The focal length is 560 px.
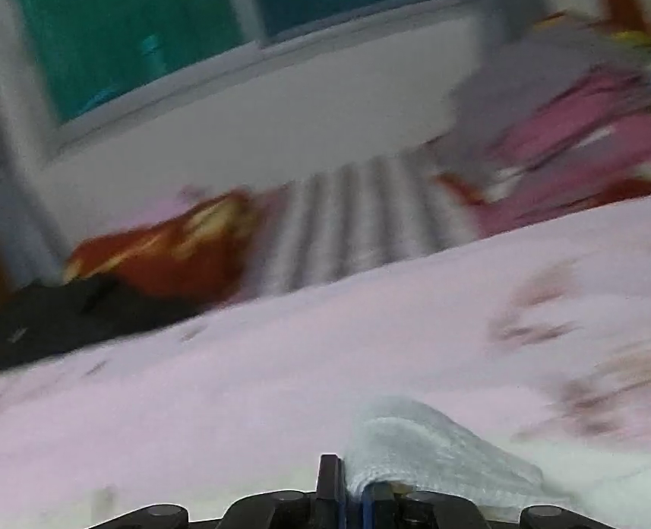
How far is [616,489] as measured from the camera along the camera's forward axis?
0.231 metres

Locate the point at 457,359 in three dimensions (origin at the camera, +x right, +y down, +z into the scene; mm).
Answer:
(87, 61, 360)

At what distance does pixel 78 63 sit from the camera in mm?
1786

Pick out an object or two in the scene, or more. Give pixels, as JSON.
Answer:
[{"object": "garment", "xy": [427, 454]}]

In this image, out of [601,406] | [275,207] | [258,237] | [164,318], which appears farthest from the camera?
[275,207]

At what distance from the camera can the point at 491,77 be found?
4.704 ft

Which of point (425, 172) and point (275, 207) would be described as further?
point (275, 207)

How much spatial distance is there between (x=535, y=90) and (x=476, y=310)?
1012 millimetres

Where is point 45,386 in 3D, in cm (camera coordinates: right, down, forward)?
(-28.6, 11.7, 51.5)

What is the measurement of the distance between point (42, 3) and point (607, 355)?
2.074m

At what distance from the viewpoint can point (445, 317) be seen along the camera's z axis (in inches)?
15.90

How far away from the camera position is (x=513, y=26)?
1.591 metres

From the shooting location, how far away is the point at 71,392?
1.602 ft

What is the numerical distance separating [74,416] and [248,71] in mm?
1538

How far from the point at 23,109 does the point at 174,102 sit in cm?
58.9

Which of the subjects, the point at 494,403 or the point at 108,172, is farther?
the point at 108,172

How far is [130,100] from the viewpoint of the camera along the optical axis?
1821mm

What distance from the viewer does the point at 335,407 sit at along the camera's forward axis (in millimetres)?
356
